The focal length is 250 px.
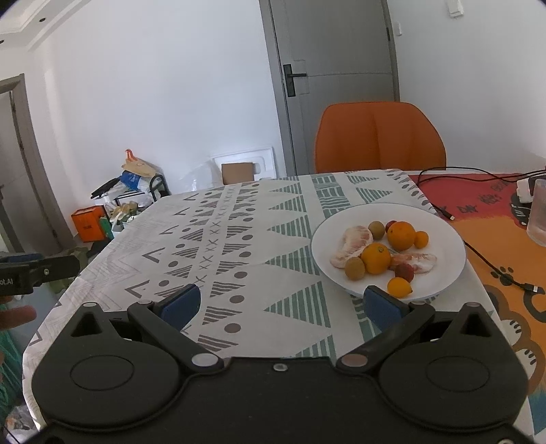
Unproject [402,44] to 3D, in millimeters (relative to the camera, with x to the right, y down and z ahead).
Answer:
(795, -1189, 1218)

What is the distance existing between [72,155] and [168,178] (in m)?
1.199

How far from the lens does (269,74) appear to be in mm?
1541

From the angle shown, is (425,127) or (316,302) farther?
(425,127)

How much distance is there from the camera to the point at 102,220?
197.9 cm

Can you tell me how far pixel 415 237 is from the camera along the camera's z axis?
327 mm

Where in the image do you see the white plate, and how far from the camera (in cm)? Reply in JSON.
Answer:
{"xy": [443, 239], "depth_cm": 30.4}

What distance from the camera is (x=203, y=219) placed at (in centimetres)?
52.3

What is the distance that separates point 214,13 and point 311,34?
711 millimetres

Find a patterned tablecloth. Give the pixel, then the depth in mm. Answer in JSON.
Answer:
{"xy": [239, 239], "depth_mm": 438}

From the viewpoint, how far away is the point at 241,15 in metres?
1.309

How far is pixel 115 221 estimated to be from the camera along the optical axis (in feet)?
5.608

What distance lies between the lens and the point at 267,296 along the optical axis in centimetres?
31.3

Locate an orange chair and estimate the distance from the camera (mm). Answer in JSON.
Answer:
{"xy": [378, 137], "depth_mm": 831}

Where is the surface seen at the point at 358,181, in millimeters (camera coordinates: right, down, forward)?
(181, -104, 574)

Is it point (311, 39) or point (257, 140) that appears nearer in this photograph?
point (311, 39)

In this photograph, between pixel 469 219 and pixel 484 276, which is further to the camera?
pixel 469 219

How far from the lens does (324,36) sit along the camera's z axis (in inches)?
53.74

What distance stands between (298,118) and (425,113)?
0.862 meters

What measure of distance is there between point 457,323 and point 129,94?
2280 millimetres
